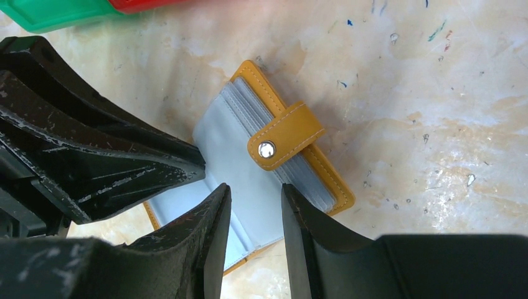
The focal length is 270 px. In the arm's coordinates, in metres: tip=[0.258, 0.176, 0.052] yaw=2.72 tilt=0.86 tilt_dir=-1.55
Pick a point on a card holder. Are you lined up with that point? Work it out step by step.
Card holder: pixel (248, 119)
Going straight down, the gripper lands at: (270, 181)
Gap right in the picture ≈ -0.012 m
Gap up in the picture ≈ 0.037 m
Picture right, in the arm's axes = (cos(yaw), sin(yaw)) = (cos(2.72), sin(2.72)) = (-0.912, 0.409)
Picture up, in the arm's axes = (-sin(yaw), cos(yaw)) = (-0.409, -0.912)
Move = gap right · picture right + gap up · picture up = -0.012 · (-0.912, 0.409) + 0.037 · (-0.409, -0.912) = (-0.004, -0.039) m
Target = tip + move = (0.258, 0.176) + (-0.004, -0.039) = (0.254, 0.137) m
Distance to move = √((-0.004)² + (-0.039)²) = 0.039 m
Lined up (within 0.02 m)? 0.039 ≥ 0.02, so no
